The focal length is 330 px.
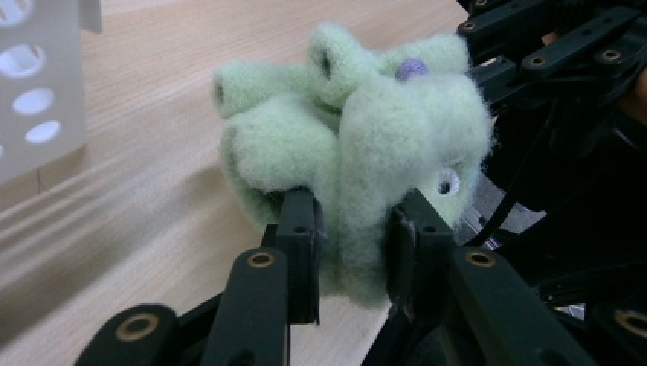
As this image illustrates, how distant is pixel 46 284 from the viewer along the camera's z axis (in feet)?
0.320

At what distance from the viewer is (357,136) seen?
0.258ft

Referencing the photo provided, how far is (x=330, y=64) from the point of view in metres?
0.093

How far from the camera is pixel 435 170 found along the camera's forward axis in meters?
0.093

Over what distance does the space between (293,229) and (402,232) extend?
2.5cm

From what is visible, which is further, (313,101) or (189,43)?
(189,43)

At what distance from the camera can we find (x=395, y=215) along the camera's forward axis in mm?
82

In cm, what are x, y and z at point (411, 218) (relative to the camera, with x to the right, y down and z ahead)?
(2.0, 0.8, 7.5)

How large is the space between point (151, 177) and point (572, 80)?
165mm

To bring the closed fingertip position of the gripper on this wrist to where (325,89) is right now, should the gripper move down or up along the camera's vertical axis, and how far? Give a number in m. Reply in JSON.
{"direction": "up", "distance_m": 0.034}

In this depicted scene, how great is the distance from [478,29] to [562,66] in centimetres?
4.7

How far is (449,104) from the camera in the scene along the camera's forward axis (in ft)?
0.288

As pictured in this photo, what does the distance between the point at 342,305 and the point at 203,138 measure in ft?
0.313

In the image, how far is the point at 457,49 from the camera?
0.126m

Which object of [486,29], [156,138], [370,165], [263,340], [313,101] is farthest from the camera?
[486,29]

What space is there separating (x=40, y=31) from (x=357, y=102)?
0.234 feet

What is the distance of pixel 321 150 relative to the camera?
85 mm

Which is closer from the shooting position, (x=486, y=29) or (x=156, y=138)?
(x=156, y=138)

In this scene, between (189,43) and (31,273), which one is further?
(189,43)

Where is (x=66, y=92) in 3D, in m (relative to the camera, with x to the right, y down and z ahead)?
(-0.070, -0.025, 0.090)

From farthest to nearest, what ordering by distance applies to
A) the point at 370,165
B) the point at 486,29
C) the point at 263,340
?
the point at 486,29 → the point at 370,165 → the point at 263,340

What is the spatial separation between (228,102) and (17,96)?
0.050 m

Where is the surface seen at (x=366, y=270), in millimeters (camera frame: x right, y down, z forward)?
(12, 23, 87)

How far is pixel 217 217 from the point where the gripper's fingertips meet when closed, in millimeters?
57

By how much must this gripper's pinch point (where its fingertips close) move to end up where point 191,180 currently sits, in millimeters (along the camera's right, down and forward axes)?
(-64, -7, 22)

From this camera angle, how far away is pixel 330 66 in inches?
3.69

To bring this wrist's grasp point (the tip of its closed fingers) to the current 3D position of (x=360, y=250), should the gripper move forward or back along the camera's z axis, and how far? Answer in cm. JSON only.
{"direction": "back", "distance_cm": 2.7}
